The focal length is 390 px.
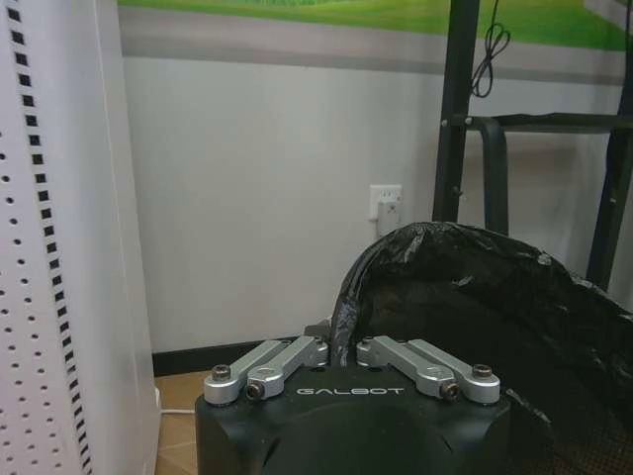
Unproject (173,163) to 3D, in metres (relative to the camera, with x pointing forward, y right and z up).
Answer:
(0.800, -0.298, 0.163)

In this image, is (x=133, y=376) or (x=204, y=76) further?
(x=204, y=76)

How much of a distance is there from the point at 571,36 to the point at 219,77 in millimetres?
883

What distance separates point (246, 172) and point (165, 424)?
0.532 metres

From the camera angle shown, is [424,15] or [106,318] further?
[424,15]

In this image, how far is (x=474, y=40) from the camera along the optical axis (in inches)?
29.94

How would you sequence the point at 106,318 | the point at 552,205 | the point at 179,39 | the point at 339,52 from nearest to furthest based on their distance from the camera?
the point at 106,318 → the point at 179,39 → the point at 339,52 → the point at 552,205

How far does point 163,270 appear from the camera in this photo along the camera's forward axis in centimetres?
84.9

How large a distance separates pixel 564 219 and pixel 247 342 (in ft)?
3.120

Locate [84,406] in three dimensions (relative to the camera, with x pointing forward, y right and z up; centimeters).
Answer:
(35.3, -21.4, -14.9)

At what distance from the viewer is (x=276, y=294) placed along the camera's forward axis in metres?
0.934

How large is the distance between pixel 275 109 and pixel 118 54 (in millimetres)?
361

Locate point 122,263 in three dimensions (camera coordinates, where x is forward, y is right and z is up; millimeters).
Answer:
(445, -225, -24)

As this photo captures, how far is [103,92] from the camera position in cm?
40.2

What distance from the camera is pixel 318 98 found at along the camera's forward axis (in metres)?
0.846

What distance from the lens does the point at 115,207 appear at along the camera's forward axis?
428mm

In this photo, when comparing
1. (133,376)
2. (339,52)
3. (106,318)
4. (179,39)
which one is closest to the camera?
(106,318)

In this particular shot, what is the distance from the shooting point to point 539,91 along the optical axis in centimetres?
99.4

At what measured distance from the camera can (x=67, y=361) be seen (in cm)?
33.5

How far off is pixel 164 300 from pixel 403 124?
0.680 metres

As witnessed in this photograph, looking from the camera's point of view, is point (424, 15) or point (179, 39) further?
point (424, 15)

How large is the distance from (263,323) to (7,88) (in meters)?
0.742

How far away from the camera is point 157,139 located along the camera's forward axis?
2.559 ft
